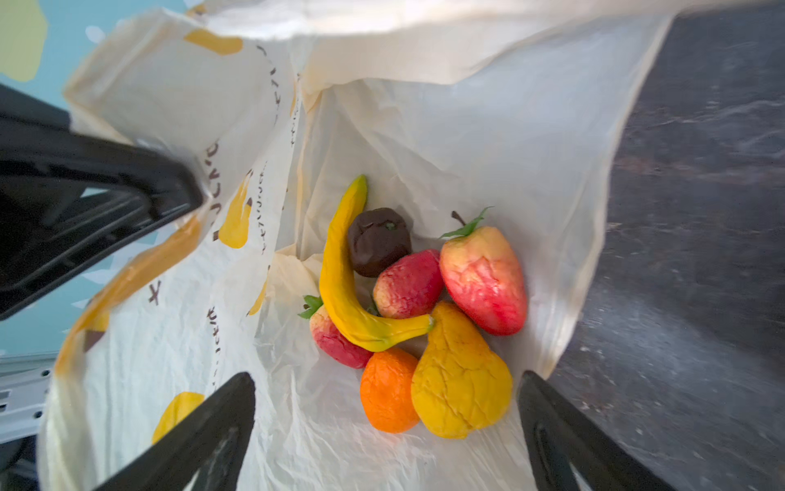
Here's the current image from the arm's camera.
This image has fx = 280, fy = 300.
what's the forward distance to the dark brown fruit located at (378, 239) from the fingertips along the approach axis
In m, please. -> Estimated 0.154 m.
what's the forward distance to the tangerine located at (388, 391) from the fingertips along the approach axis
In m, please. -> Estimated 0.084 m.
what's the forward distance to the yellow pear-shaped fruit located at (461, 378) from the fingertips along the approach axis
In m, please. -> Estimated 0.058 m.
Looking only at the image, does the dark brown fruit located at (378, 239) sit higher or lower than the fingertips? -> The dark brown fruit located at (378, 239) is higher in the image.
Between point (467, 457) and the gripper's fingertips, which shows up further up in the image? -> The gripper's fingertips are further up in the image.
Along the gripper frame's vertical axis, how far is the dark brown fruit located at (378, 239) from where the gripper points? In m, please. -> In the gripper frame, the vertical correction needed to align with the dark brown fruit located at (378, 239) is 0.022 m down.
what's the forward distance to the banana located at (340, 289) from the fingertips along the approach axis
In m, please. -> Estimated 0.137 m.
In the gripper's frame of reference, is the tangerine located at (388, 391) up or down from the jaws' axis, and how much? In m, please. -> The up/down offset of the tangerine located at (388, 391) from the tool axis, in the end effector's frame, is 0.113 m down.
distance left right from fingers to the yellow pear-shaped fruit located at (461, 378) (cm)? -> For the yellow pear-shaped fruit located at (461, 378): 4.7 cm right.
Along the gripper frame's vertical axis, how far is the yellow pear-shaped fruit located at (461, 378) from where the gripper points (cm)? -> The TCP, moving up or down in gripper coordinates to center on the yellow pear-shaped fruit located at (461, 378), needs to go 6.6 cm down.
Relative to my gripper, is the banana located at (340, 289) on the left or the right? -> Pretty sure it's left.
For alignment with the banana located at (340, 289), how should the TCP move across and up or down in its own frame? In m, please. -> To line the gripper up with the banana located at (340, 289) in its own frame, it should move 0.043 m left and 0.059 m down.
